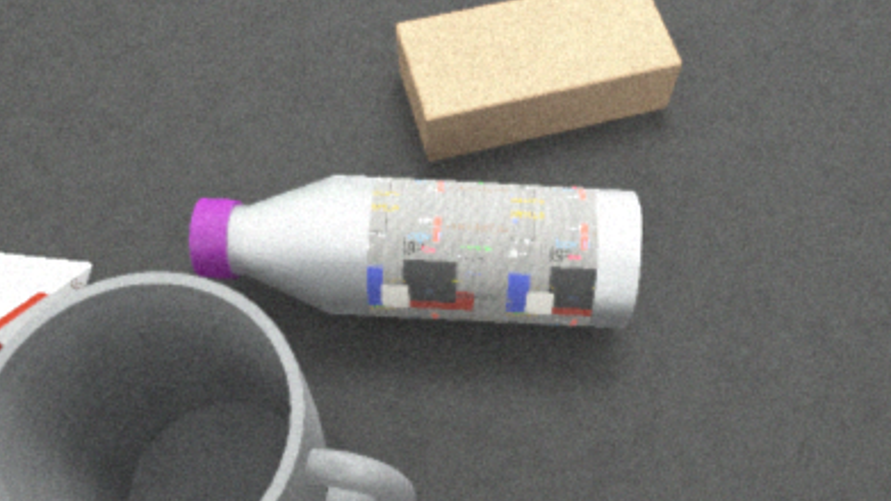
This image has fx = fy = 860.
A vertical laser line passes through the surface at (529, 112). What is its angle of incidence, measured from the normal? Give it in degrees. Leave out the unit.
90
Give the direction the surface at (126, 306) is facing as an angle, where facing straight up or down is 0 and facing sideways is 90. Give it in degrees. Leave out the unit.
90
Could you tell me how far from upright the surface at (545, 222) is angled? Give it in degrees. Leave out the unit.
89
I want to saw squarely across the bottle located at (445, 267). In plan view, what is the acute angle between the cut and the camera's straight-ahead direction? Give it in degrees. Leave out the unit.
3
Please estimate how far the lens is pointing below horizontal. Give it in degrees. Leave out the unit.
63
